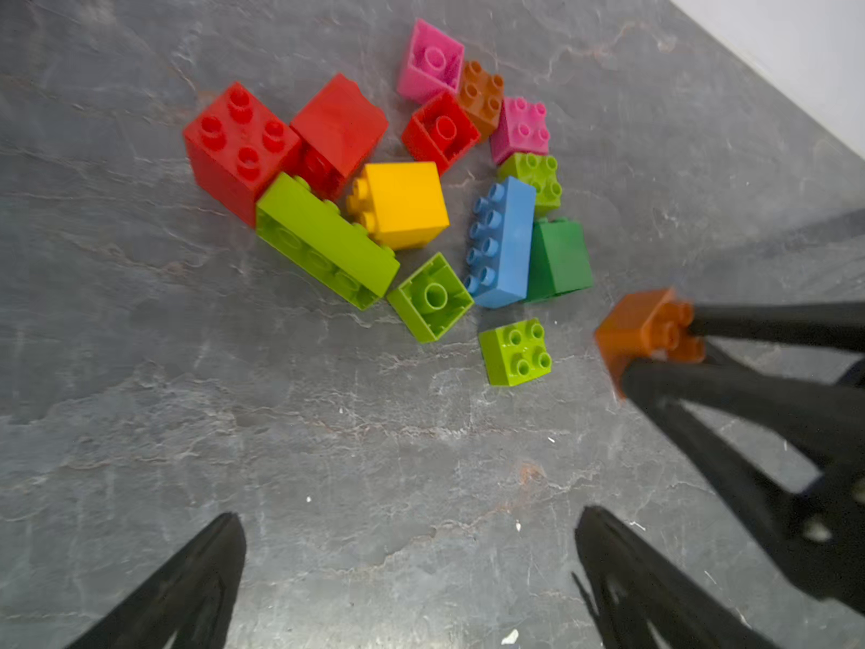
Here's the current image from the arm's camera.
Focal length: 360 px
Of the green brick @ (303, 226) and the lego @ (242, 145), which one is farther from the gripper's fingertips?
The lego
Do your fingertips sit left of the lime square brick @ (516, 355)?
Yes
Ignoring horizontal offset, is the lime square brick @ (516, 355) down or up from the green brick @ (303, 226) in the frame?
Down
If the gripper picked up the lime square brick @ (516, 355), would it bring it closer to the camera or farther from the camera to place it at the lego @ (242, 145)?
Closer
